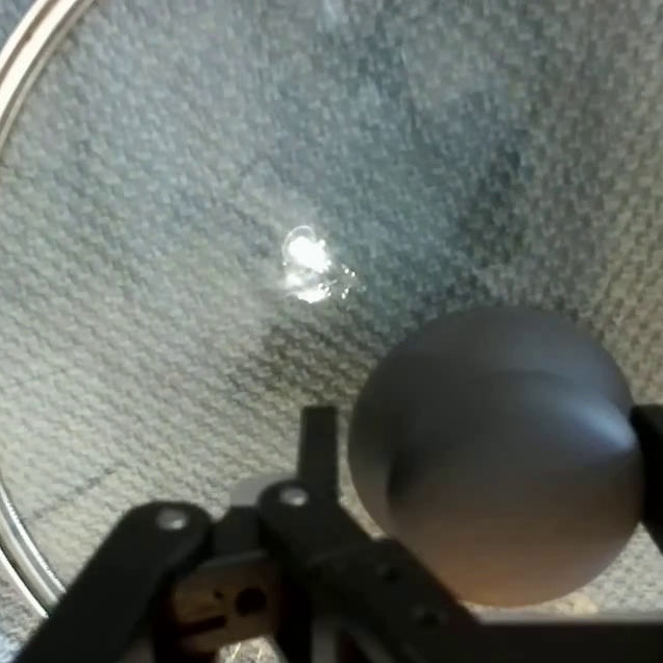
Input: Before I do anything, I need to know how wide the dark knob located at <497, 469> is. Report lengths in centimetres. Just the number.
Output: 5.6
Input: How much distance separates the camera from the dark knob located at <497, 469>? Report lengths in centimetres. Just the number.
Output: 14.1
